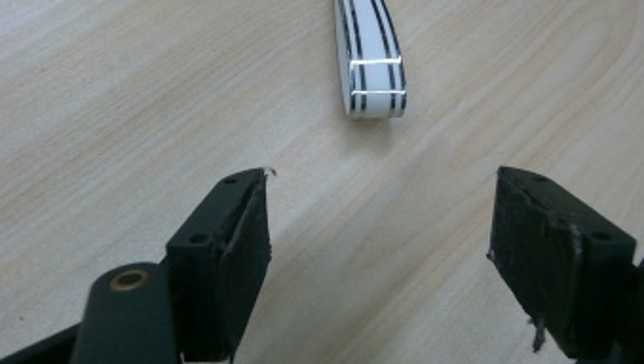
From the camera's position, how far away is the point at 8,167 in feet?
0.422

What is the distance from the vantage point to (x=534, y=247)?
7.8 cm

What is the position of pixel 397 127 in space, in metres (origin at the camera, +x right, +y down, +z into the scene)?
(0.027, -0.019, 0.141)

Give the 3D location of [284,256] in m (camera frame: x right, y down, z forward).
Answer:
(-0.011, 0.022, 0.125)

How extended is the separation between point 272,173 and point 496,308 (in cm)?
8.1

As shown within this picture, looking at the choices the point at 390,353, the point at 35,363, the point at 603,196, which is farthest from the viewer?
the point at 603,196

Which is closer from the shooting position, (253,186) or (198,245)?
(198,245)

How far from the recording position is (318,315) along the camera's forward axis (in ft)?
0.393

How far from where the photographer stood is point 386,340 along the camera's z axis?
0.119 m

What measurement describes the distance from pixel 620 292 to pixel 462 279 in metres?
0.063

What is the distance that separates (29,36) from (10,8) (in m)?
0.014

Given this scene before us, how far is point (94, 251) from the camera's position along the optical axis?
0.122 m

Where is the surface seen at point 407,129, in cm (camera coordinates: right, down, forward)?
(3.0, -1.8, 14.1)

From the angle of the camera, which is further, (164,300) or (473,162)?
(473,162)

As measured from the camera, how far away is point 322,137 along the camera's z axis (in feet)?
0.453

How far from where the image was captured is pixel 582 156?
14.2 cm

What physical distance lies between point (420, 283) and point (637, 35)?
14.5cm

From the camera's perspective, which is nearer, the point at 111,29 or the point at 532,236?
the point at 532,236

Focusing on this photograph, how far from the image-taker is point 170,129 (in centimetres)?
13.6

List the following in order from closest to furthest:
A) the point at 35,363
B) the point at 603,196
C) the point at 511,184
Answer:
the point at 35,363 → the point at 511,184 → the point at 603,196

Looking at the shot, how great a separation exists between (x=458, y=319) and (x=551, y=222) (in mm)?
60

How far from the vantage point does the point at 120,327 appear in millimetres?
59

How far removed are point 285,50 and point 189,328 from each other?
107 mm
